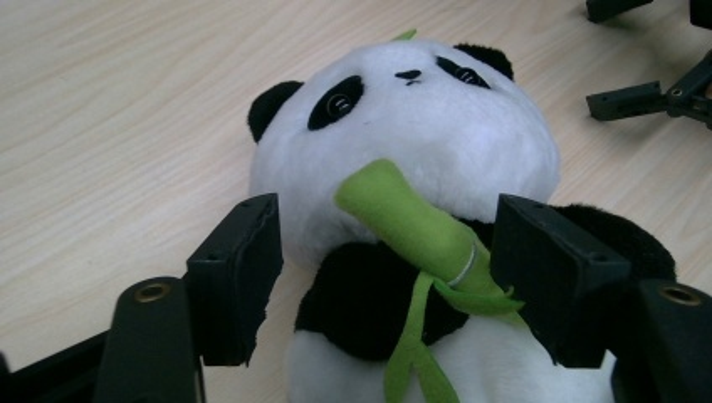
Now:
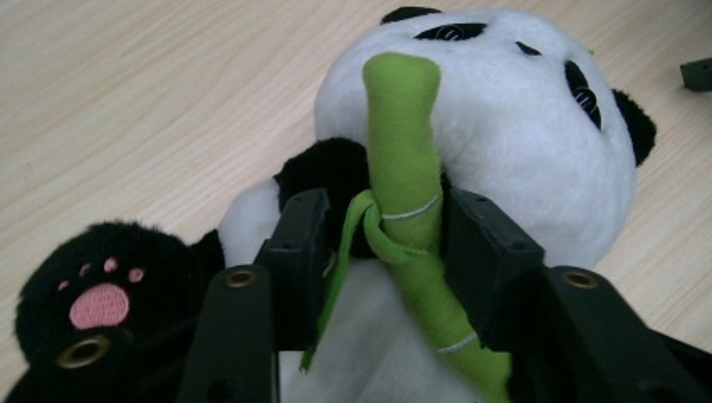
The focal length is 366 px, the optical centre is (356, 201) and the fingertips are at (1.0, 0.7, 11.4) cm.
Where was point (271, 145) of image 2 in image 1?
[214, 146]
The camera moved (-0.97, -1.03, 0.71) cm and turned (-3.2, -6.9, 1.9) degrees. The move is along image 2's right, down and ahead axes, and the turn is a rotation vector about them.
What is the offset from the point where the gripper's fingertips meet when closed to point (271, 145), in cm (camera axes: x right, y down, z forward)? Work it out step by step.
In image 1: (214, 146)
Lens distortion: small
With the camera's turn undone = (214, 146) rotated by (3.2, 6.9, -1.9) degrees = (260, 131)
Disparity in y = 131 - 145 = -14 px
Pixels from centre = 131 - 201 = -70 px
Depth = (focal length * move down - pixels from centre * move ahead) / disparity = (366 * (-1.03) - (-70) * 0.71) / (-14) = (-376.98 - (-49.7)) / (-14) = -327.28 / (-14) = 23.4 cm
Right of the camera = (x - centre x) * depth / focal length = (271 - 356) * 23.4 / 366 = -5.4 cm
Down from the camera = (y - centre y) * depth / focal length = (145 - 201) * 23.4 / 366 = -3.6 cm
From the fingertips = (right, down, depth) - fingertips = (-5.4, -3.6, 23.4) - (1.0, 0.7, 11.4) = (-6.4, -4.3, 12.0) cm
Between the fingers? no
